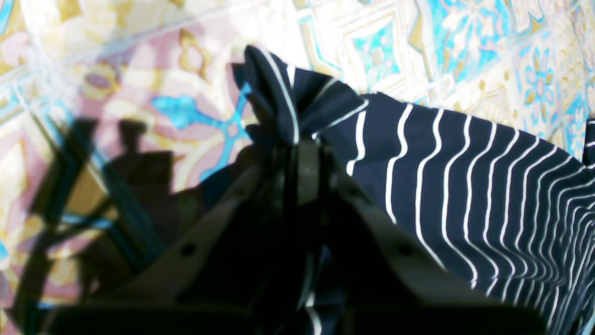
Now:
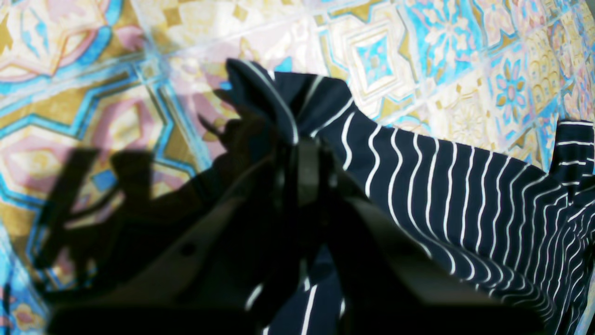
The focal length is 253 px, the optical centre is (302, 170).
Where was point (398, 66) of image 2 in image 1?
[407, 61]
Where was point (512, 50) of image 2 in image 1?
[541, 37]
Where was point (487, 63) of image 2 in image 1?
[516, 52]
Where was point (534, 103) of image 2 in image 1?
[562, 98]
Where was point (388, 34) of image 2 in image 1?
[395, 19]
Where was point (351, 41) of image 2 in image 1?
[345, 30]
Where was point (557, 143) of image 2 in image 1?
[586, 144]
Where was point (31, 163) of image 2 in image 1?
out of view
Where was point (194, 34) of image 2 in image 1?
[101, 28]
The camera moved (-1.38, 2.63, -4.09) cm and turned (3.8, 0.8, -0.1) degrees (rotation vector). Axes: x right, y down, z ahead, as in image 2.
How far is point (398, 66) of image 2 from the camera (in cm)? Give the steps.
In image 1: (407, 61)
Lens distortion: small
Without the rotation = (407, 61) rotated by (-3.8, -0.8, 0.1) degrees = (400, 81)
Parallax in y = 81 - 66 = 15 px
Pixels from centre = 81 - 170 = -89 px
Depth = (focal length × move down - pixels from centre × move ahead) / parallax = (253 × 2.63 - (-89) × (-4.09)) / 15 = (665.39 - 364.01) / 15 = 301.38 / 15 = 20.1 cm
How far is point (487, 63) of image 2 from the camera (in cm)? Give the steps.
In image 1: (516, 52)
Lens distortion: small
Without the rotation = (516, 52) rotated by (-3.8, -0.8, 0.1) degrees = (504, 73)
Parallax in x = 504 - 487 = 17 px
Pixels from centre = 504 - 302 = 202 px
Depth = (focal length × move right - pixels from centre × move ahead) / parallax = (253 × (-1.38) - 202 × (-4.09)) / 17 = (-349.14 - (-826.18)) / 17 = 477.04 / 17 = 28.1 cm
